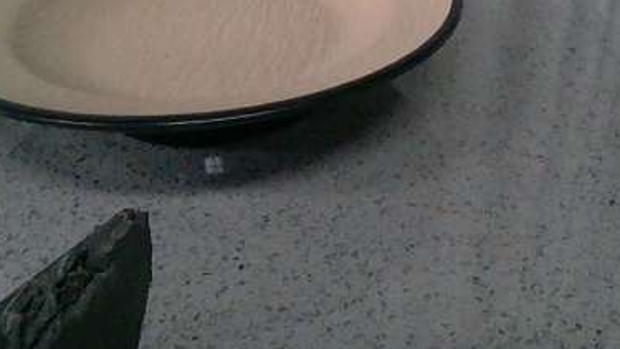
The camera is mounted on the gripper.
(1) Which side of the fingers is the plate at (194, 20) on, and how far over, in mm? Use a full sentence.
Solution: The side offset from the fingertips to the plate at (194, 20) works out to 86 millimeters left.
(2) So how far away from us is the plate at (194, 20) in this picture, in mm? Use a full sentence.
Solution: From where the picture was taken, the plate at (194, 20) is about 323 millimeters away.
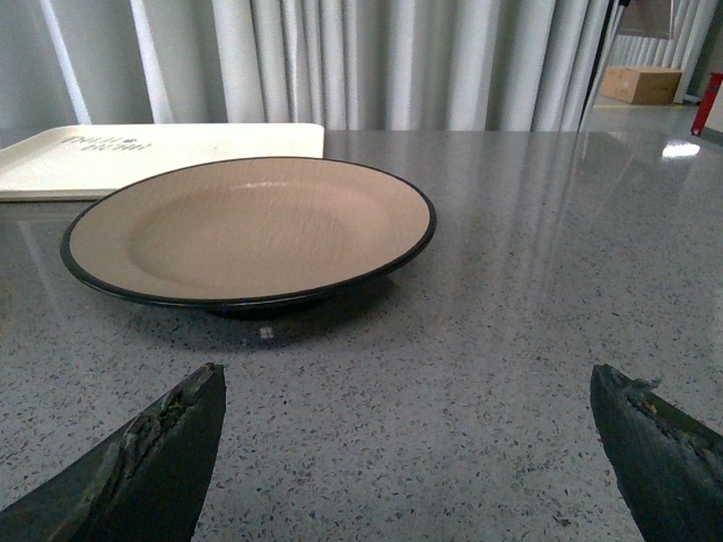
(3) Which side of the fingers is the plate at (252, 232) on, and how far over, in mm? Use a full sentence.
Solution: The side offset from the fingertips to the plate at (252, 232) works out to 88 millimeters left.
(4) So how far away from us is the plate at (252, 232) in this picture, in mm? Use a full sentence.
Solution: From where the picture was taken, the plate at (252, 232) is about 326 millimeters away.
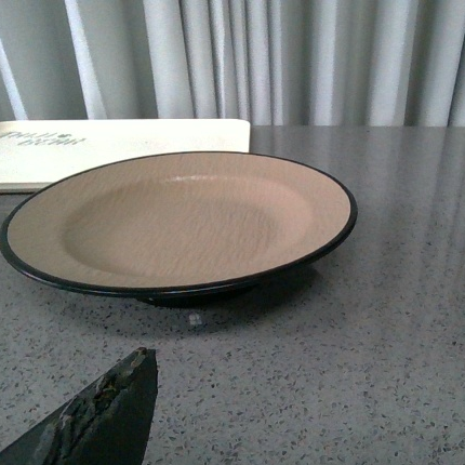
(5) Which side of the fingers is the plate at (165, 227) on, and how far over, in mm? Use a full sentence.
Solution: The side offset from the fingertips to the plate at (165, 227) works out to 99 millimeters left.
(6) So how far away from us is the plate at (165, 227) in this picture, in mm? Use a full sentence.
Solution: From where the picture was taken, the plate at (165, 227) is about 319 millimeters away.
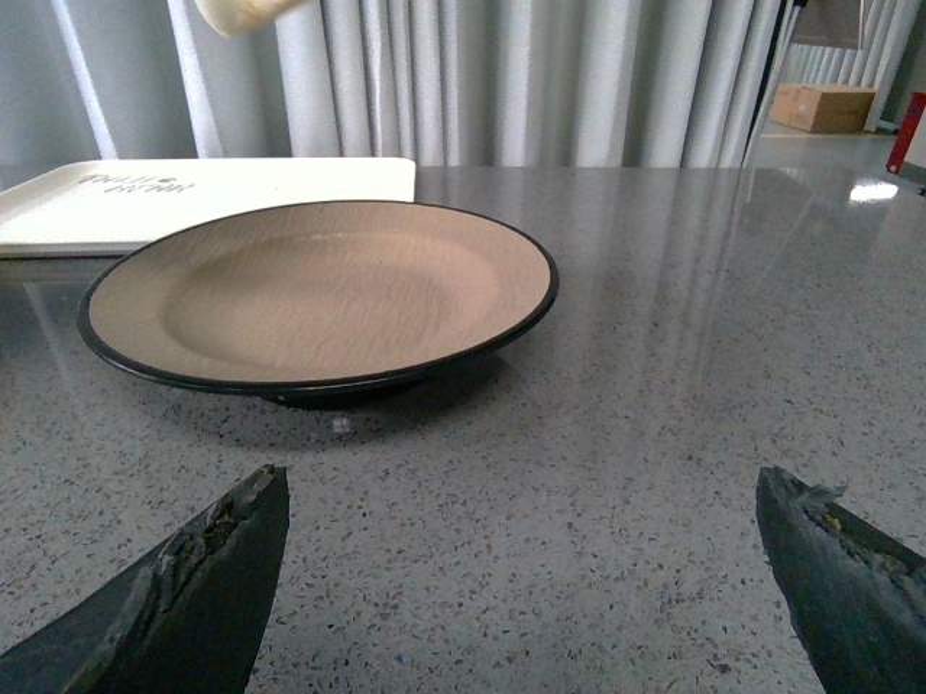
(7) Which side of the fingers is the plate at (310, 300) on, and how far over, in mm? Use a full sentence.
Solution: The side offset from the fingertips to the plate at (310, 300) works out to 94 millimeters left.
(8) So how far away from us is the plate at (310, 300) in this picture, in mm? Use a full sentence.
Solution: From where the picture was taken, the plate at (310, 300) is about 322 millimeters away.
